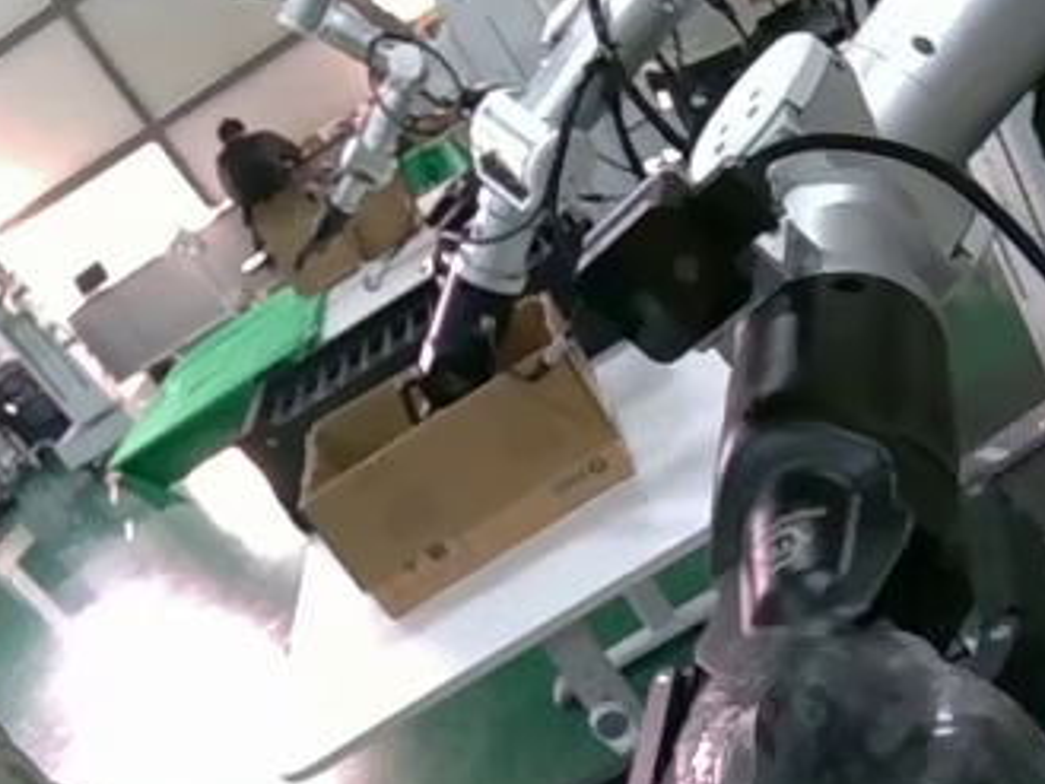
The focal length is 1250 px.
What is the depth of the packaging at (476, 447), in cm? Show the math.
Actual size ~ 31.1 cm
Edges: (324, 539), (591, 379)
Apparent size = sqrt((591 - 324)**2 + (539 - 379)**2) = 311 px
Distance from the camera = focal length * actual size / apparent size = 1250 * 31.1 / 311 = 125.0 cm
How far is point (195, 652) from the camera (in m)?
3.788
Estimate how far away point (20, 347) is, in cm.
614.7
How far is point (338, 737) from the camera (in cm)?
115.7
